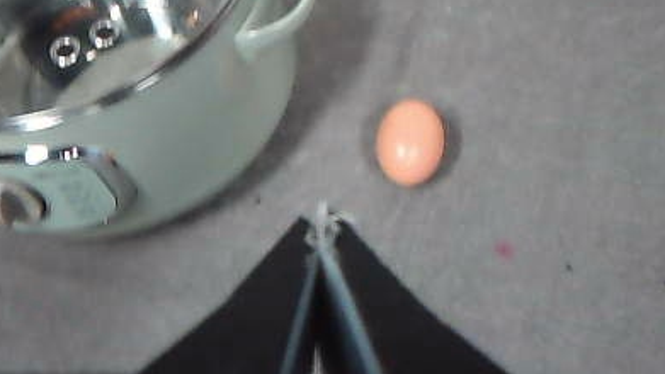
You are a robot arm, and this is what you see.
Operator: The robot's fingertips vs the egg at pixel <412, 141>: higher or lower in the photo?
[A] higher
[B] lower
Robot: B
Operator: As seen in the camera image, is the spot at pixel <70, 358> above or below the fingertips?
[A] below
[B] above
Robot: A
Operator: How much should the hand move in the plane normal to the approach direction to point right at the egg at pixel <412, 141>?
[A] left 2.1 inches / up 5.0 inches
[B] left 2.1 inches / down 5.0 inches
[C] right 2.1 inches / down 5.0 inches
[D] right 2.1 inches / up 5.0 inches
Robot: C
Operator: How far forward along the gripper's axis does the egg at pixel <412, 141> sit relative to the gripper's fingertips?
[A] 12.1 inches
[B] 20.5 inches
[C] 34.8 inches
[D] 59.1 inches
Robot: A
